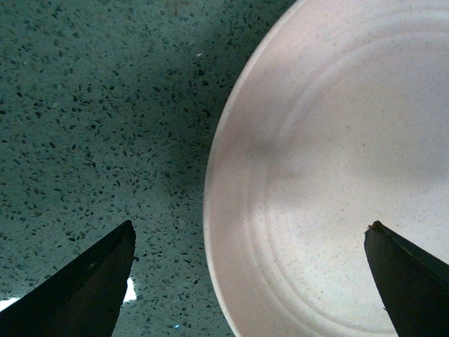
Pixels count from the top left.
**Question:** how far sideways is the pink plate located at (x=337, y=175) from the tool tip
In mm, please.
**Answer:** right: 46

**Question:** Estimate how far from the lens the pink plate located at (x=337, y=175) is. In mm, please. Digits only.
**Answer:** 136

